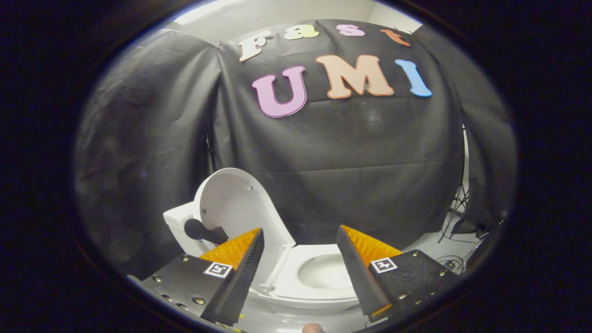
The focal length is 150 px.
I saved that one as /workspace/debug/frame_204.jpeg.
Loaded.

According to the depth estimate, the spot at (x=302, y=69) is 656 mm from the camera.
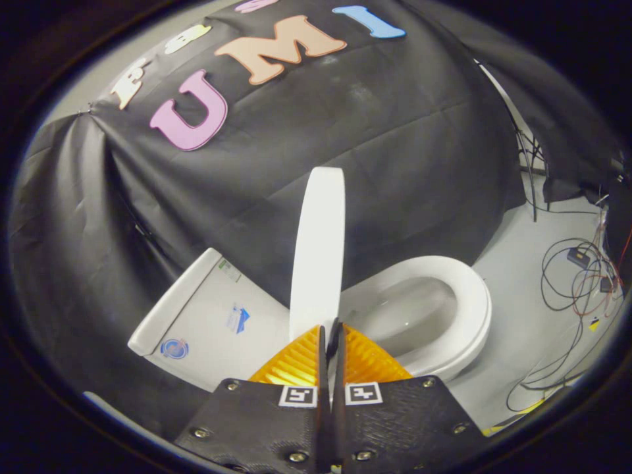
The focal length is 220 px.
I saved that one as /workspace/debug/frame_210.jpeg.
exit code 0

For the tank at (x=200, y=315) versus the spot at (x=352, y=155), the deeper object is the spot at (x=352, y=155).
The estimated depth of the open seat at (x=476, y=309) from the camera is 267 mm.
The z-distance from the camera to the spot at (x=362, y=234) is 764 mm.
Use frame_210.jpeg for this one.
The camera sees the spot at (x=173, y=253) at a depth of 680 mm.
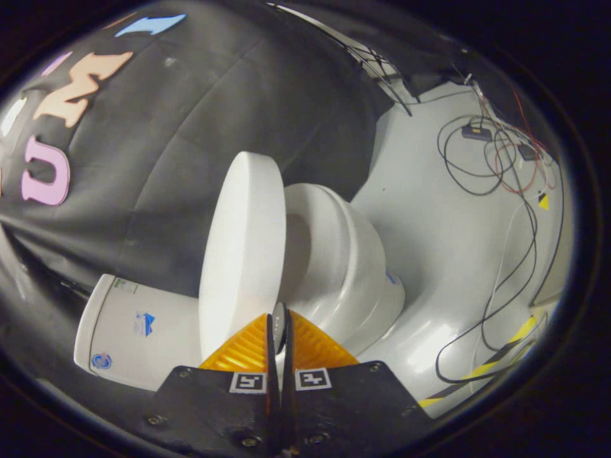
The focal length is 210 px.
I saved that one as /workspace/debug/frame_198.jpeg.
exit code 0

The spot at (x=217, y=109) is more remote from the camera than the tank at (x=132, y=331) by 220 mm.
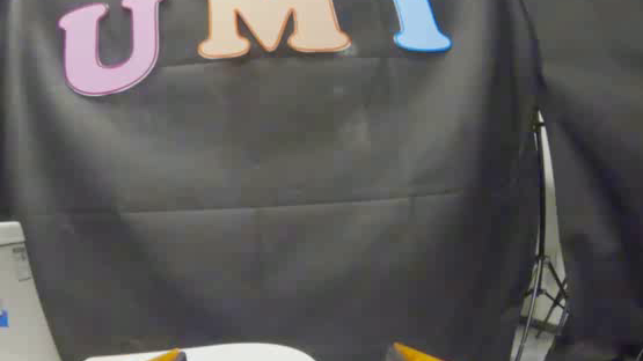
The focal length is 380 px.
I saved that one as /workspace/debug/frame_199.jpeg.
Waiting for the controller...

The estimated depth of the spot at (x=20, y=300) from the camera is 463 mm.
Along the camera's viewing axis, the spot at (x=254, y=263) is 824 mm out.
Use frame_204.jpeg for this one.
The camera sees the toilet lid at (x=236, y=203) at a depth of 413 mm.
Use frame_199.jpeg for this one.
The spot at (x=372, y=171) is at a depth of 869 mm.
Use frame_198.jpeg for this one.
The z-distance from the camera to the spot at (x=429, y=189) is 582 mm.
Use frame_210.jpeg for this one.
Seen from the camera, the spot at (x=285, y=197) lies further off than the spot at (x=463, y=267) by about 372 mm.
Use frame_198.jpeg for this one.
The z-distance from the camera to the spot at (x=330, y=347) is 94 mm.
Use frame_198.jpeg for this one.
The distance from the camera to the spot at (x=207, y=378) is 55 mm.
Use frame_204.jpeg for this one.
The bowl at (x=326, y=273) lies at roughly 437 mm from the camera.
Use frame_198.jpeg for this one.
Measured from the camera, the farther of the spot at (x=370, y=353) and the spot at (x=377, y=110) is the spot at (x=377, y=110).
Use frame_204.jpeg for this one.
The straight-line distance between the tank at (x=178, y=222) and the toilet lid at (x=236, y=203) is 200 mm.
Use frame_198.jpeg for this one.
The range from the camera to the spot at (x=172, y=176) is 559 mm.
